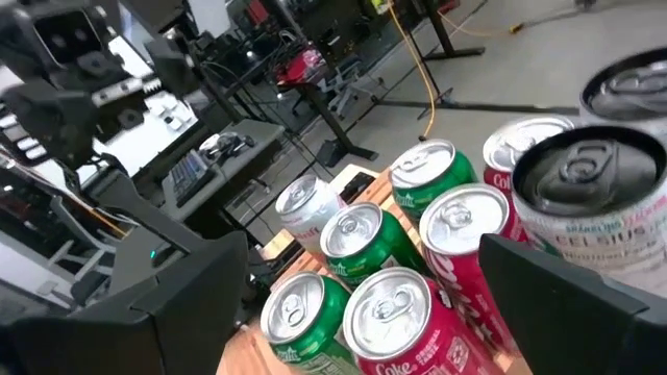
Give me the range from the camera to point (516, 88).
A. 5.21 meters B. 2.26 meters C. 3.43 meters D. 7.91 meters
Answer: B
Work out how far the shelf located at (273, 246) is from point (95, 243).
A. 2.37 meters B. 1.36 meters
Answer: A
Depth ordering question: the shelf located at (273, 246) in front of point (436, 301) relative to the camera?
A. Yes B. No
Answer: B
i need the depth for point (95, 300)
A. 4.43 meters B. 2.57 meters
Answer: B
